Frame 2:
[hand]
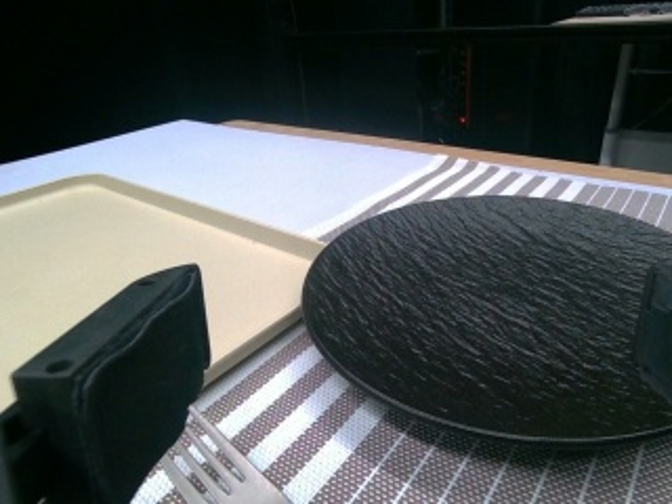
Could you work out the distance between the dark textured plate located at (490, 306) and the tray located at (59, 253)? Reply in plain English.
12.3 inches

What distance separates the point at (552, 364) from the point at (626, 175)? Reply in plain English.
Straight line: 13.0 inches.

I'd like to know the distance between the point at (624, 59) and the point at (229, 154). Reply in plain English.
The distance is about 55.3 inches.

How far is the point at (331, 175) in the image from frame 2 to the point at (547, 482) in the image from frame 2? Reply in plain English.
They're about 14.0 inches apart.

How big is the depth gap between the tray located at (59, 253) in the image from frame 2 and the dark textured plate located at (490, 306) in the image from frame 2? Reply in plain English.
Approximately 5.0 inches.

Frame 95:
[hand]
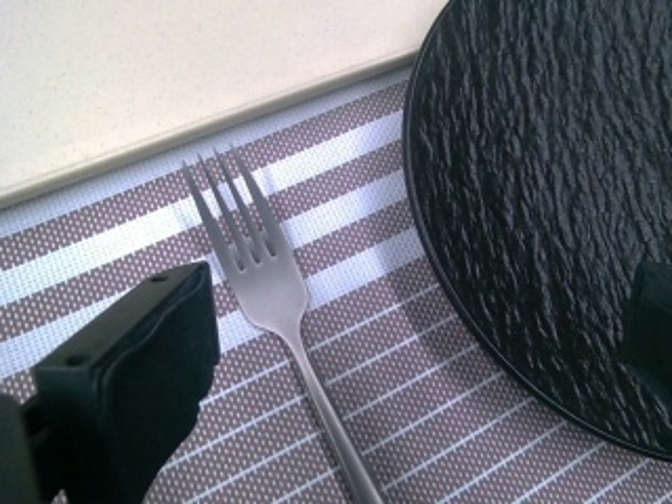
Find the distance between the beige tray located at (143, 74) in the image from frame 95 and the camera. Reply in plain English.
The camera is 7.0 inches from the beige tray located at (143, 74) in the image from frame 95.

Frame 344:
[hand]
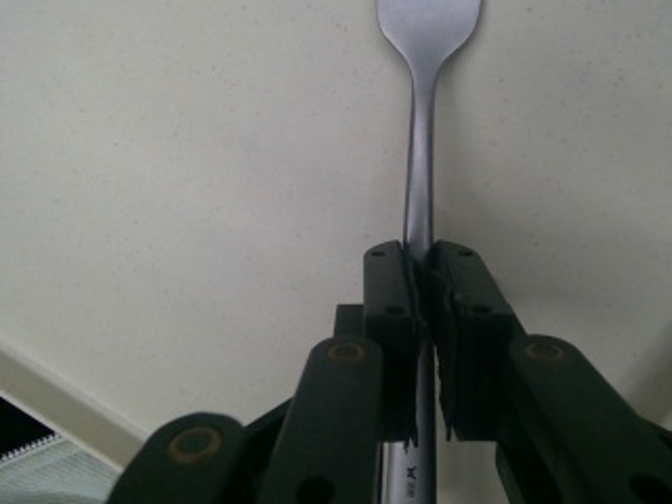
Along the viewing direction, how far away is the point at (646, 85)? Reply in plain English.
3.7 inches.

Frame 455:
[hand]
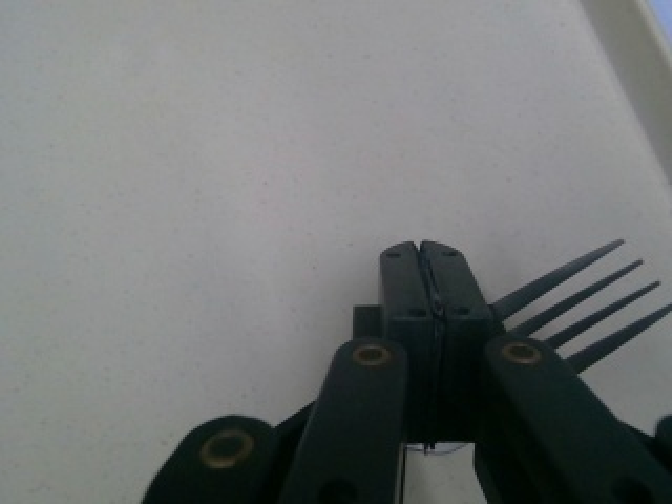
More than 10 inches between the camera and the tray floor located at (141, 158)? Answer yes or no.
no

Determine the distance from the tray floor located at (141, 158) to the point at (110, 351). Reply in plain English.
Approximately 2.0 inches.

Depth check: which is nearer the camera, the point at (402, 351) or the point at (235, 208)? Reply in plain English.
I'd say the point at (402, 351).

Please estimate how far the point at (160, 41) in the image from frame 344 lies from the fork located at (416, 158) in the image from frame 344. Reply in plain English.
Roughly 3.2 inches.

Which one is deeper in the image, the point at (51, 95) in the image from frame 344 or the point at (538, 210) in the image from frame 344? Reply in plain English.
The point at (51, 95) in the image from frame 344 lies farther out.

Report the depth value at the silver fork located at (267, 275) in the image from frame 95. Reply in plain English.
6.4 inches from the camera.

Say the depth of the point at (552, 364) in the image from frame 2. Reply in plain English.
The depth is 7.4 inches.

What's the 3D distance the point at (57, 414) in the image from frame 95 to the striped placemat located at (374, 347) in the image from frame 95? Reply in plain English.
4.3 inches or so.

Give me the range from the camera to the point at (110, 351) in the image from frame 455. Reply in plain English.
It's 4.5 inches away.

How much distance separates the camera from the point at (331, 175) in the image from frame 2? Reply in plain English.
Estimated at 18.2 inches.

